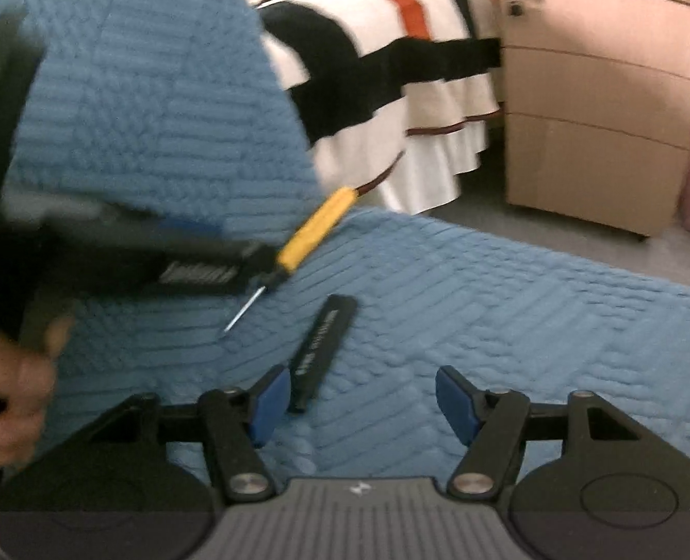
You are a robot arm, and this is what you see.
Question: How far does the screwdriver at (312, 231) lie from the point of view of this shot (mm)?
Answer: 305 mm.

Question: How far does the striped bedspread at (407, 82) lie from the point of view of this shot (mm)?
Answer: 481 mm.

Question: I need to know which of the point at (230, 377) and the point at (429, 137) is farther from the camera.
Answer: The point at (429, 137).

Question: Find the distance between the flat black bar at (322, 347) and the camera. Use mm.
Answer: 232 mm.

Question: Figure out the depth difference between the point at (116, 342) and the closer point at (623, 545)
Use mm.
Answer: 185 mm.

Question: Distance of the point at (561, 334) from camera < 100 mm? Reply YES or NO.
Answer: NO.

Question: I want to know how far the point at (382, 37) is from the camera. Use mm.
Answer: 422 mm.

Question: Is the point at (324, 399) out past 410 mm from the camera? Reply YES or NO.
Answer: NO.

